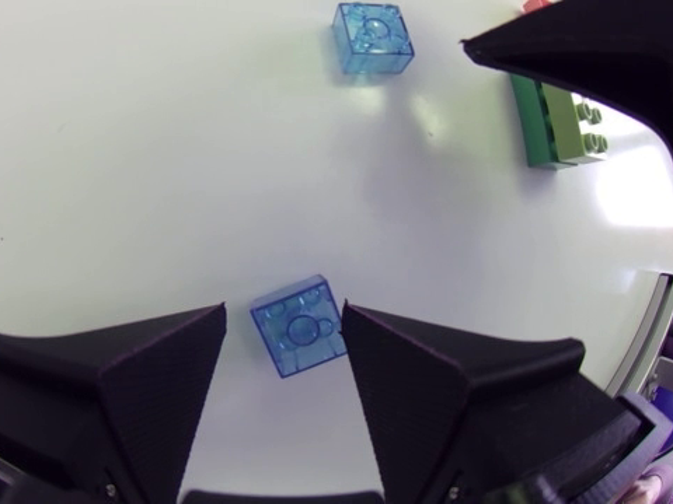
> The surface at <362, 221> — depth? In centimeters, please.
14.3cm
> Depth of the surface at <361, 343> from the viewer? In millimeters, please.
112mm
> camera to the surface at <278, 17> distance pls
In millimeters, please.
127mm
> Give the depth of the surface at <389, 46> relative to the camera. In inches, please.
4.7in
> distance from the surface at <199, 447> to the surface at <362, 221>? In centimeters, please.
14.6cm
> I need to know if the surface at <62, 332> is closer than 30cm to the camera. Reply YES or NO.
YES
